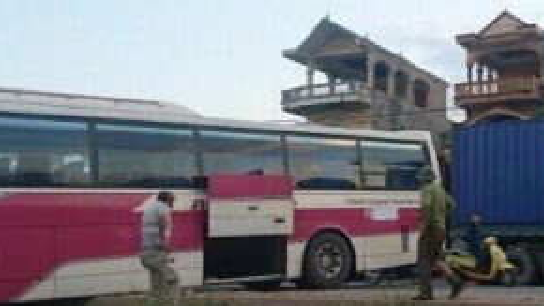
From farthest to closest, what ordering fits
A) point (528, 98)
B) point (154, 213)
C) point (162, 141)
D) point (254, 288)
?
point (528, 98)
point (254, 288)
point (162, 141)
point (154, 213)

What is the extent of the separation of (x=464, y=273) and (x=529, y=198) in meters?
3.19

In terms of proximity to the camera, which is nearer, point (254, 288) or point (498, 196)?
point (254, 288)

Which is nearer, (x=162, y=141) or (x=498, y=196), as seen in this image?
(x=162, y=141)

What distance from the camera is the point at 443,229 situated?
10.2 meters

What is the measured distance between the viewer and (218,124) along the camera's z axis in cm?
1332

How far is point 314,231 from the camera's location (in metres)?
14.1

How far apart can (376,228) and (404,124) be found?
26145 millimetres

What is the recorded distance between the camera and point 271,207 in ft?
43.7

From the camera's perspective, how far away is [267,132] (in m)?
13.9

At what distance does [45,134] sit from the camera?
11.6 metres

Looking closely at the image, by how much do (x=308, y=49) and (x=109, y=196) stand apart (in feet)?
102

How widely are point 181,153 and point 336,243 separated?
121 inches

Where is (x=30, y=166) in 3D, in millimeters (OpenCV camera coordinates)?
(-2790, 161, 11411)

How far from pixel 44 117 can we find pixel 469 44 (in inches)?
1122

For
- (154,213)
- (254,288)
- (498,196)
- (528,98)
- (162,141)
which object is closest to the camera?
(154,213)

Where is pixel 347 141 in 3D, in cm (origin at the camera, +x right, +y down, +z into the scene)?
(123, -18, 1504)

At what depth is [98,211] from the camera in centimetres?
1181

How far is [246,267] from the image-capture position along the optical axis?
44.5 ft

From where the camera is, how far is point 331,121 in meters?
40.5

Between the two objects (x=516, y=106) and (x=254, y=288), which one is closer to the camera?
(x=254, y=288)

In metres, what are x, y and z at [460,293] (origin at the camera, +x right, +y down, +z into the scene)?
(2.24, 1.68, 10.92)

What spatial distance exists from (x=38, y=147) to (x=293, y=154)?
4.07 m
